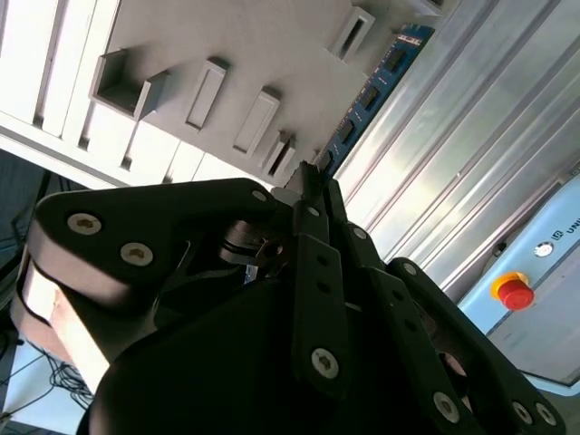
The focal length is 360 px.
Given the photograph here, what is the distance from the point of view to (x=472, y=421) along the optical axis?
6.8 centimetres

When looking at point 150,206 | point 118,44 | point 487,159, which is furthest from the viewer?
point 487,159

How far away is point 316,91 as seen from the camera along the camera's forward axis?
290 millimetres

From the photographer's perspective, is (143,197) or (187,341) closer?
(187,341)

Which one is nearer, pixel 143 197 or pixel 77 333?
pixel 77 333

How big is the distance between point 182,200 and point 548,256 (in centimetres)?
36.8

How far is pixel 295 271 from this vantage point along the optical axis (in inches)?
3.48

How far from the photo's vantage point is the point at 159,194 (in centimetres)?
9.5

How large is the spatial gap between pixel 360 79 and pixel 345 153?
0.16m

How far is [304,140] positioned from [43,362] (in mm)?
1730

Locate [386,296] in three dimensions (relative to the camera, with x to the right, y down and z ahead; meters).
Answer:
(0.025, 0.021, 0.093)

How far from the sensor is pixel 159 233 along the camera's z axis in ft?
0.27

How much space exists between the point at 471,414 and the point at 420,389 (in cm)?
1.2

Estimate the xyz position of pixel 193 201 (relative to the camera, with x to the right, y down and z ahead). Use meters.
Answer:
(-0.026, -0.004, 0.099)

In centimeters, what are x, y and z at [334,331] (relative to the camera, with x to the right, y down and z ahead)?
(1.0, 2.5, 7.6)

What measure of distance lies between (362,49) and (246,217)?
0.22 m

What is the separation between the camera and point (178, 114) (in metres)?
0.30

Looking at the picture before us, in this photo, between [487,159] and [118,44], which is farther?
[487,159]

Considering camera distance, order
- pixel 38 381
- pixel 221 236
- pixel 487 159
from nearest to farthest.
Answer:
pixel 221 236 < pixel 487 159 < pixel 38 381

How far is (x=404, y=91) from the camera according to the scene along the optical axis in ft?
0.97

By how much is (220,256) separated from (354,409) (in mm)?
60

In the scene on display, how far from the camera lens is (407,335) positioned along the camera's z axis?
8.2cm

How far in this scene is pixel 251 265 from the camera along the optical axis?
0.12 meters
